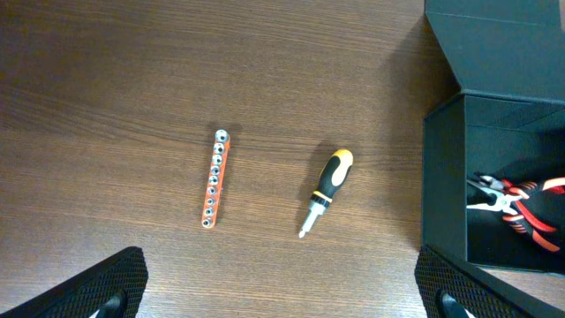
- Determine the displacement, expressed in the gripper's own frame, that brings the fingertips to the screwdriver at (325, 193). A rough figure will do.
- 2 inches to the right; 4 inches down; 9 inches forward.
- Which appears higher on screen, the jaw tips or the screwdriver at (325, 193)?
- The screwdriver at (325, 193).
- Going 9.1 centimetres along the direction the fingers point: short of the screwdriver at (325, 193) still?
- Yes.
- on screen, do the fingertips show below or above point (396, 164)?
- Below.
